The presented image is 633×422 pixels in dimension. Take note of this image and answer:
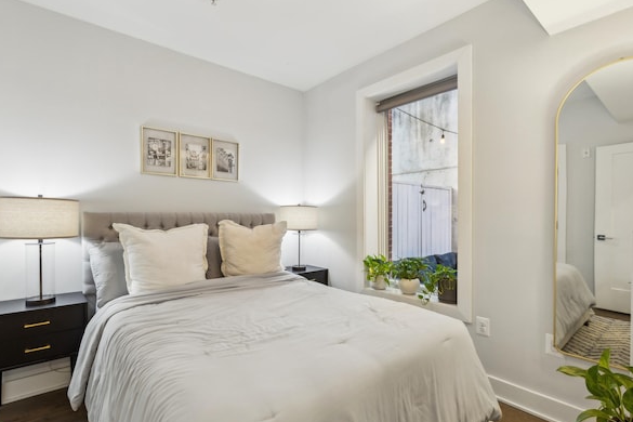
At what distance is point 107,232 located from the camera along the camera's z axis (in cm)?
240

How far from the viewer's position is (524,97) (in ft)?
7.01

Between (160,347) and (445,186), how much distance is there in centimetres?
316

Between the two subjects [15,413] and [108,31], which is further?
[108,31]

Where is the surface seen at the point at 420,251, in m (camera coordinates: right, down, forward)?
(1.19, 0.47, 3.70)

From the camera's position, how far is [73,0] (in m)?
2.21

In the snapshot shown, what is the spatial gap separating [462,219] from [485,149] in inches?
20.2

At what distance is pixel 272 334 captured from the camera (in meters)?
1.43

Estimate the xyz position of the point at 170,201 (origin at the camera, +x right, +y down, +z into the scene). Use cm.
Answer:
(-134, -8, 286)

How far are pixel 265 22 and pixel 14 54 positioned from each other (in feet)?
5.85

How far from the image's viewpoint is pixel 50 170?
7.48 feet

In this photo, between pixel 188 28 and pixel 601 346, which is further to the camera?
pixel 188 28

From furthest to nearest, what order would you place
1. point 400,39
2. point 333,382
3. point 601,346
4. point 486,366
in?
1. point 400,39
2. point 486,366
3. point 601,346
4. point 333,382

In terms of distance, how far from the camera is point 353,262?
323 centimetres

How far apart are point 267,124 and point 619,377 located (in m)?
3.29

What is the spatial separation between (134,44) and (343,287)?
293 centimetres

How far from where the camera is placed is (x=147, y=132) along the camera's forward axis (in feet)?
8.95

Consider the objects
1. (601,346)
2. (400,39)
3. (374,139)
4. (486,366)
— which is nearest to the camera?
(601,346)

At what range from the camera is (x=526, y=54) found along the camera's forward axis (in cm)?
213

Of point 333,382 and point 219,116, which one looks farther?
point 219,116

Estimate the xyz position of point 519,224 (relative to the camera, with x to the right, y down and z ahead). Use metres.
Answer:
(1.34, 0.09, 2.14)

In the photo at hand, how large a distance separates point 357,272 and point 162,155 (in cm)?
213

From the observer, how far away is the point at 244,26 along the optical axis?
255 cm
